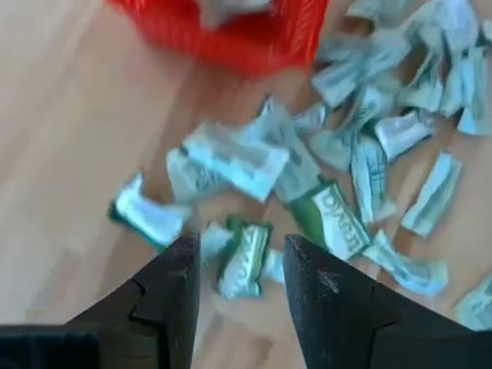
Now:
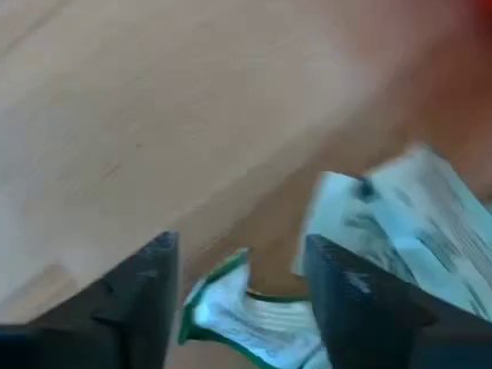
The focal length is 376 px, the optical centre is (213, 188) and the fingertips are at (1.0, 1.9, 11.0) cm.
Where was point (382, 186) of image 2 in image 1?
[190, 145]
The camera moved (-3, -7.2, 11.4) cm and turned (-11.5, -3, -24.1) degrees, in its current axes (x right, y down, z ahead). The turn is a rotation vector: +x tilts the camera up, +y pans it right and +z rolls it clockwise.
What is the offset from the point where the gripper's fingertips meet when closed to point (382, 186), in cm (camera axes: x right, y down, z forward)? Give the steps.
Same point in image 1: (190, 145)
Lens distortion: small
Corrected for the turn = (190, 145) rotated by (11.5, 3, 24.1) degrees = (245, 66)
Parallax in x = 245 - 382 = -137 px
Pixels from centre = 245 - 213 = 32 px
Depth = (focal length × move right - pixels from centre × move ahead) / parallax = (376 × (-3) - 32 × 11.4) / (-137) = (-1128 - 364.8) / (-137) = -1492.8 / (-137) = 10.9 cm
Right of the camera = (x - centre x) × depth / focal length = (382 - 213) × 10.9 / 376 = 4.9 cm
Down from the camera = (y - centre y) × depth / focal length = (186 - 188) × 10.9 / 376 = -0.1 cm
Offset = (right, down, depth) - fingertips = (4.9, -0.1, 10.9) - (1.0, 1.9, 11.0) = (3.9, -2.0, -0.1) cm
Between the fingers? no
